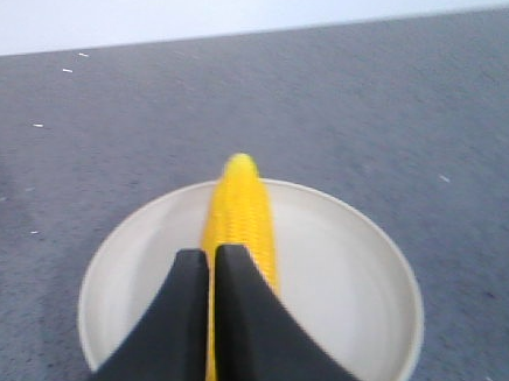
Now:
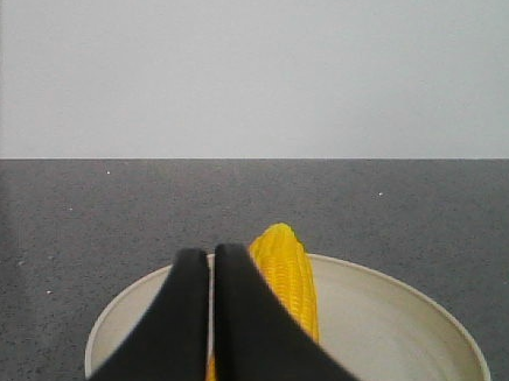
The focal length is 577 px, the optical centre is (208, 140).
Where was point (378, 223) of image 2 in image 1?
[334, 114]
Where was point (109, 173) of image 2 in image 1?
[70, 75]
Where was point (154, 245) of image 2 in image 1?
[126, 164]
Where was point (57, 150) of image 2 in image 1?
[12, 44]
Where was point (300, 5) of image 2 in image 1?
out of view
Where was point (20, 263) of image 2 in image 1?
[2, 200]
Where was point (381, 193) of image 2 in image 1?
[338, 77]
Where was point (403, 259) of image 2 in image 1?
[355, 158]
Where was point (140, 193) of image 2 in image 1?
[105, 99]
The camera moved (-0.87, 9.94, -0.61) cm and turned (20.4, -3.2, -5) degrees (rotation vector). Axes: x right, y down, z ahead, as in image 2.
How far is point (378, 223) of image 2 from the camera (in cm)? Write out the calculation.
Same point in image 1: (334, 114)
Lens distortion: small
Corrected for the turn = (334, 114) rotated by (-20.4, 3.2, 5) degrees = (369, 340)
Shift in y = 340 - 223 = 117 px
Pixels from centre = 340 - 140 = 200 px
Depth = (focal length * move down - pixels from centre * move ahead) / shift = (577 * 9.94 - 200 * (-0.61)) / 117 = (5735.38 - (-122)) / 117 = 5857.38 / 117 = 50.1 cm
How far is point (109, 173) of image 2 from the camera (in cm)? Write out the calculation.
Same point in image 1: (70, 75)
Lens distortion: small
Corrected for the turn = (70, 75) rotated by (-20.4, 3.2, 5) degrees = (99, 272)
Shift in y = 272 - 173 = 99 px
Pixels from centre = 272 - 140 = 132 px
Depth = (focal length * move down - pixels from centre * move ahead) / shift = (577 * 9.94 - 132 * (-0.61)) / 99 = (5735.38 - (-80.52)) / 99 = 5815.9 / 99 = 58.7 cm
